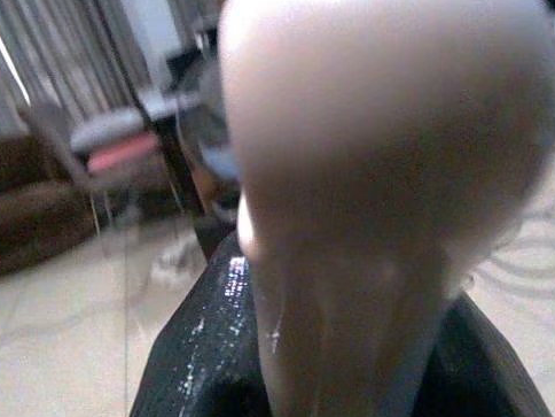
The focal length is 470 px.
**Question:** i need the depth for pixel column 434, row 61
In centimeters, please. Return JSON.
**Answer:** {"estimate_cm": 4.7}

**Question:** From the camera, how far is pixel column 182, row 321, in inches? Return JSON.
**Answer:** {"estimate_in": 2.6}

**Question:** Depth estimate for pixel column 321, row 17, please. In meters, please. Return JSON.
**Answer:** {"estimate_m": 0.048}

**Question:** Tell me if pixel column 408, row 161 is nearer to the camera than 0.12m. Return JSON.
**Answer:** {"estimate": true}

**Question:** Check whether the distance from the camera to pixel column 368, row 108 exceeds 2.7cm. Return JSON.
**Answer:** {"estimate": true}

